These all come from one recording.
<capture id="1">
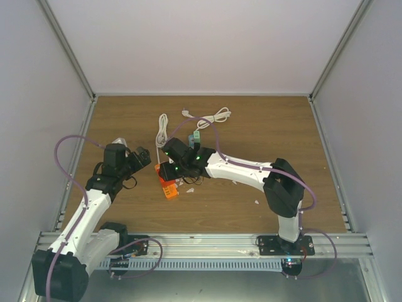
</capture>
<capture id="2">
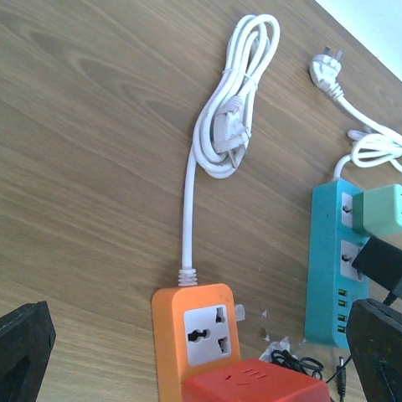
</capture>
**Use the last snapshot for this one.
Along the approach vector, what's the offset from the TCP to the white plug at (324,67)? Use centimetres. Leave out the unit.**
33.6

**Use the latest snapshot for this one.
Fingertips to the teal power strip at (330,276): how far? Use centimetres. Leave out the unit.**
23.3

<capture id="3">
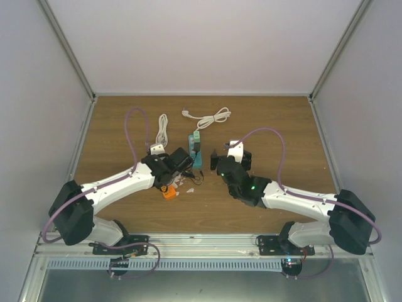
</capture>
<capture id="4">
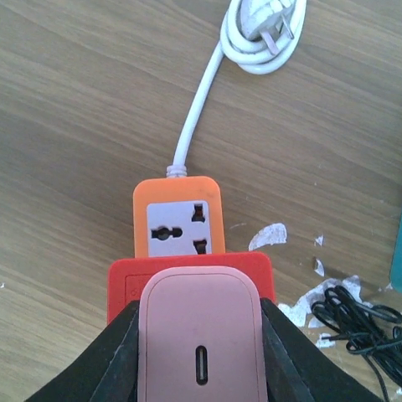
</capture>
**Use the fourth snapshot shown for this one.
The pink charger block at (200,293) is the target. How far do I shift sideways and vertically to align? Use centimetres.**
0.0 right, then 1.8 up

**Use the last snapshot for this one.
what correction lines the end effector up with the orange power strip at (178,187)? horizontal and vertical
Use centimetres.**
1.1 left, then 0.3 up

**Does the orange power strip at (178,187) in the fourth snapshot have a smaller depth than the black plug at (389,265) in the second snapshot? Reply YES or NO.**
YES

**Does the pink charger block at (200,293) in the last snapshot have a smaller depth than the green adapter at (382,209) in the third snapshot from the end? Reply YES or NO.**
YES

